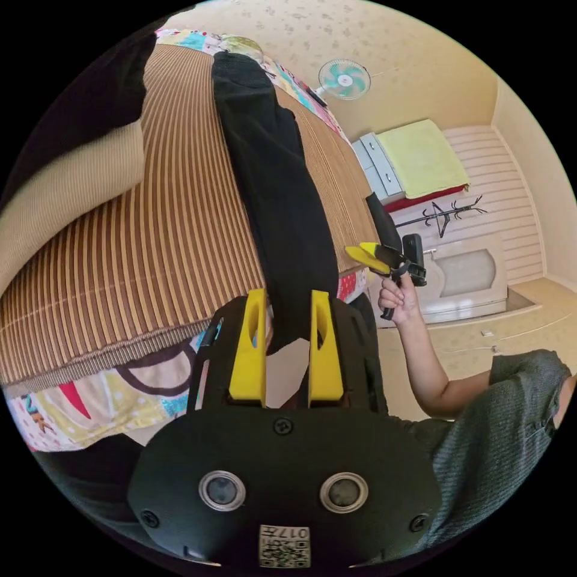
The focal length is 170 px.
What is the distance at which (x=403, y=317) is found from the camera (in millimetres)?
317

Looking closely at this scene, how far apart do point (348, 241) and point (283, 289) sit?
33.2 cm

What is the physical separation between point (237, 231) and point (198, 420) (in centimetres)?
19.2

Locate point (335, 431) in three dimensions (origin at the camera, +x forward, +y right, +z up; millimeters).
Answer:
(44, 15, -45)

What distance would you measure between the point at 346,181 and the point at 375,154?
1.655 metres

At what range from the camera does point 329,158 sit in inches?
20.50

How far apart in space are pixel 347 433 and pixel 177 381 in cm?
14.9

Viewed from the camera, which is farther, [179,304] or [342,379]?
[179,304]

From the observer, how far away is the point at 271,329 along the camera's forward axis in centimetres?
21.1

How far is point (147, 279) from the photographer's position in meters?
0.110

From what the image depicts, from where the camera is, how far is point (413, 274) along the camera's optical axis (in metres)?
0.300

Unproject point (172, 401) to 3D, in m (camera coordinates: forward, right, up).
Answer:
(0.120, -0.114, -0.103)

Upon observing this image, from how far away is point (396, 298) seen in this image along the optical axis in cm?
30.6

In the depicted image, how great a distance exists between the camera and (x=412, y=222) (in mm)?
1741

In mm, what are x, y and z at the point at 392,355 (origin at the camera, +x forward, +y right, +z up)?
(1173, 833, -491)

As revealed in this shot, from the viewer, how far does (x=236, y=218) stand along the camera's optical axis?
0.636 feet

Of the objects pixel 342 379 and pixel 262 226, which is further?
pixel 262 226

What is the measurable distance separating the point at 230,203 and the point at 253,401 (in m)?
0.214

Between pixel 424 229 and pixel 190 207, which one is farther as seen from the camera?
pixel 424 229

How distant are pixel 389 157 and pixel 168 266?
95.87 inches

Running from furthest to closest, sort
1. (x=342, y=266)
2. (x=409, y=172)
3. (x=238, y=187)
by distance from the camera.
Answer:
(x=409, y=172), (x=342, y=266), (x=238, y=187)

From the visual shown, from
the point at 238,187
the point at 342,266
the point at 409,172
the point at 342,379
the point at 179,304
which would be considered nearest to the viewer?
the point at 342,379

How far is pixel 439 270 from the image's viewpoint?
1.759 metres
